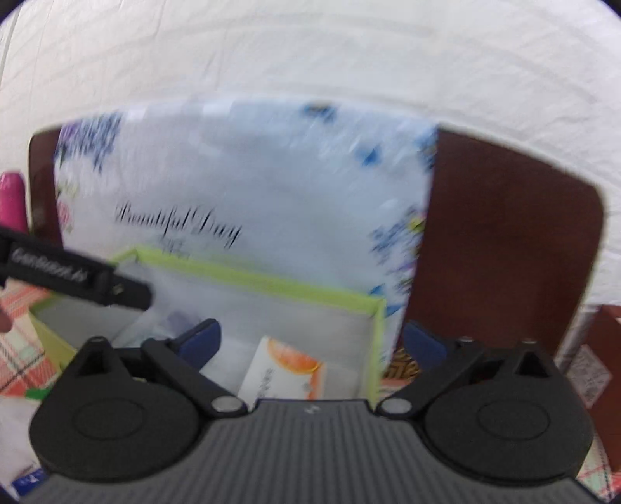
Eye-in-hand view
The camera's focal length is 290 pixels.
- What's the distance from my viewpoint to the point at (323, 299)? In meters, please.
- 0.252 m.
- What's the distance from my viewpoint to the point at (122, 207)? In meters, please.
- 0.279 m.
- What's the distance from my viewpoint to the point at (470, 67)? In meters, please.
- 0.190 m.
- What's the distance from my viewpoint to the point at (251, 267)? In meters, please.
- 0.267 m.
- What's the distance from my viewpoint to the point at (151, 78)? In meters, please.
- 0.249 m.
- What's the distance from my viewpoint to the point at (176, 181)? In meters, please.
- 0.256 m.
